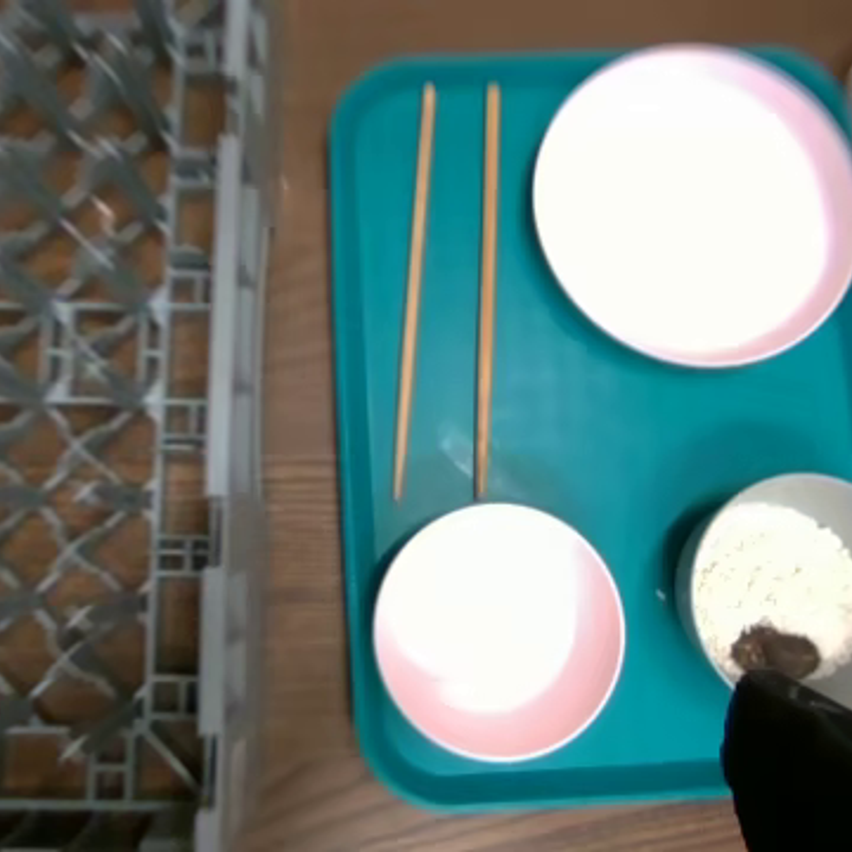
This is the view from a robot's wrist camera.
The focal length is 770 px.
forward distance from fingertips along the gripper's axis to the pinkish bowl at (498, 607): 251 millimeters
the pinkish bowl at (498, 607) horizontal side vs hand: right
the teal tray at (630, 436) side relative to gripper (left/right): right
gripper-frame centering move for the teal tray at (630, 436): right: 148 millimeters; down: 119 millimeters
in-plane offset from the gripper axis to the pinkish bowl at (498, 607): right: 71 millimeters; down: 189 millimeters
